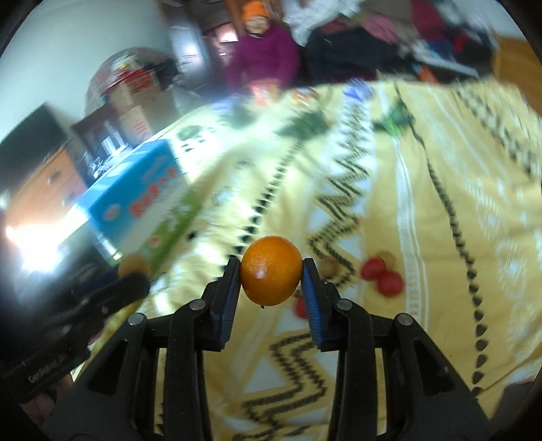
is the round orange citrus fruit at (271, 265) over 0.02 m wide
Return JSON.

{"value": true}

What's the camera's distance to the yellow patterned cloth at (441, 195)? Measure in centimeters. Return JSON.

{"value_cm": 24.8}

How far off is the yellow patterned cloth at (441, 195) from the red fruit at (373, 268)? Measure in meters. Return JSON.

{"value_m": 0.197}

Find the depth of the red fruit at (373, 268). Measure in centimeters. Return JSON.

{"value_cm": 19.7}

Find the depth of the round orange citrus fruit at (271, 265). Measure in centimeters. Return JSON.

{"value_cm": 9.9}

